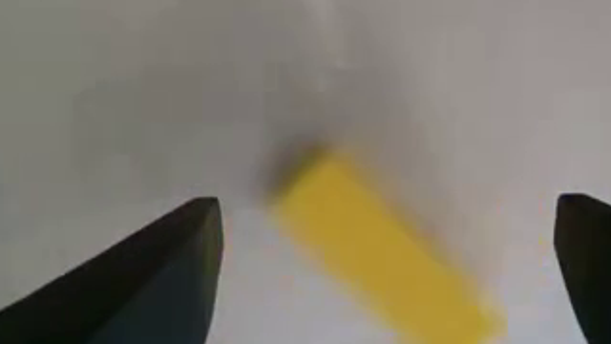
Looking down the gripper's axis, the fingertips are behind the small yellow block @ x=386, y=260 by 2.2 inches.
